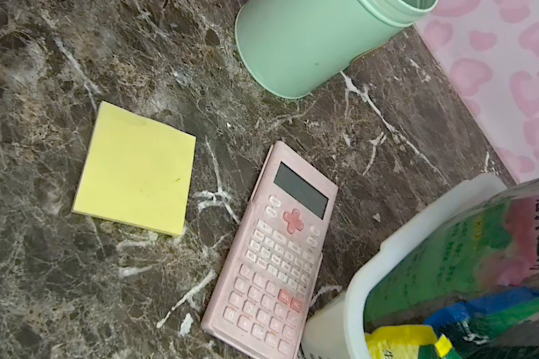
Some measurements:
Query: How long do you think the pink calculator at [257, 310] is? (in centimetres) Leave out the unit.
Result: 15.8
